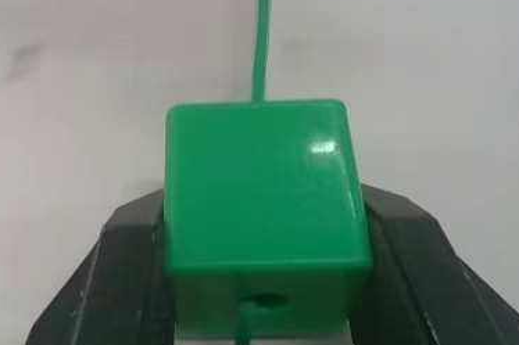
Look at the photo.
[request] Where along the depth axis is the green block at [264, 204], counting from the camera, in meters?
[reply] Approximately 0.077 meters.
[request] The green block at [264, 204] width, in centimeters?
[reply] Approximately 2.8 centimeters.
